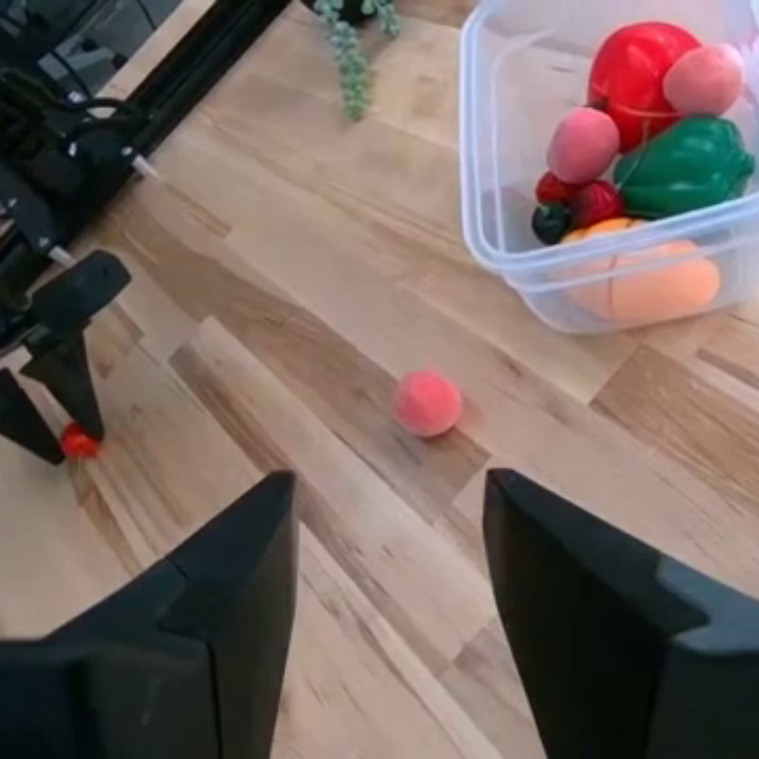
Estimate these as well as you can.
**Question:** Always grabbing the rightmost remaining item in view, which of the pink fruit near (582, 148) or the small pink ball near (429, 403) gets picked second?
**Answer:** The small pink ball.

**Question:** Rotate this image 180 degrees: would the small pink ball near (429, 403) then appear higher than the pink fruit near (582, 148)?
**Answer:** Yes.

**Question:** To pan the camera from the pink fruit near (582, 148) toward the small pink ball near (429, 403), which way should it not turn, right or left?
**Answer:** Right.

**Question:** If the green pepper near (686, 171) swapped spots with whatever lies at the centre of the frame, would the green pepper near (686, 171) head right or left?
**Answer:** Left.

